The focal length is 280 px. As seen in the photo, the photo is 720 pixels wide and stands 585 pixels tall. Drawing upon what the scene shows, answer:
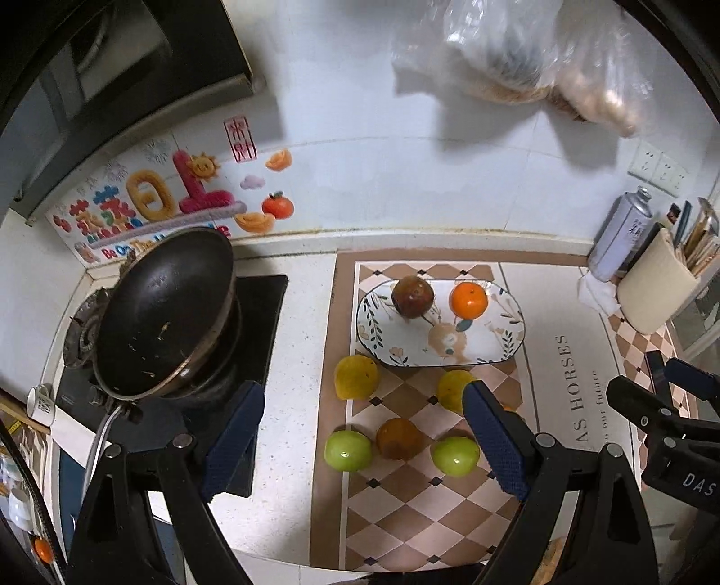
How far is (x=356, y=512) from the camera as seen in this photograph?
29.0 cm

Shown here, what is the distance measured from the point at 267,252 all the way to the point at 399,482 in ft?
1.615

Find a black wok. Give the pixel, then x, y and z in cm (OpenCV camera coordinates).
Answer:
(164, 315), at (-36.1, 1.9, 41.3)

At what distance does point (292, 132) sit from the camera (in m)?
0.351

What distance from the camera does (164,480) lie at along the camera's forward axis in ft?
0.164

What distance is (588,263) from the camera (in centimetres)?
48.7

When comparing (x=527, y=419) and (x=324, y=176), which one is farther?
(x=324, y=176)

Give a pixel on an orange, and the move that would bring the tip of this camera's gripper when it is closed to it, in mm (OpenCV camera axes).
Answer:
[468, 299], offset (165, -43, 275)

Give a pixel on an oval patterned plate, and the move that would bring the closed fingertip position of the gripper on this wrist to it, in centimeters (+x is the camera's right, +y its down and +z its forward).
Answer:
(504,349), offset (22.5, 3.5, 26.0)

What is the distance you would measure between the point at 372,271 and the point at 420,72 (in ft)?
1.169

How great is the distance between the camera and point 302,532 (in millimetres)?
274

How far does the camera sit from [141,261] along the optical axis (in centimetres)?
40.2

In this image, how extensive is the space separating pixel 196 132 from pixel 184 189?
0.131 metres

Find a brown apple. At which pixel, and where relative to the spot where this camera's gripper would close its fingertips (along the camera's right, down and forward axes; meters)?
(412, 290), offset (0.075, -0.056, 0.275)

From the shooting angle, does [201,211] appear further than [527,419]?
Yes

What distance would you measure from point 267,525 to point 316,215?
1.722 feet

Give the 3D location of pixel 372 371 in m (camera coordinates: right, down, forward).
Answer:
(0.014, 0.087, 0.354)

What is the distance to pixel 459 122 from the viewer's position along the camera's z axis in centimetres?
32.7

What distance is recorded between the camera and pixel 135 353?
361mm

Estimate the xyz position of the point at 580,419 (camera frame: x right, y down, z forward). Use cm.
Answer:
(35.9, 18.7, 31.8)

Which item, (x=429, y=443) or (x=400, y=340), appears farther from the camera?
(x=400, y=340)

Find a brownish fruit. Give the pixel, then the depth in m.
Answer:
[398, 438], 0.305 m
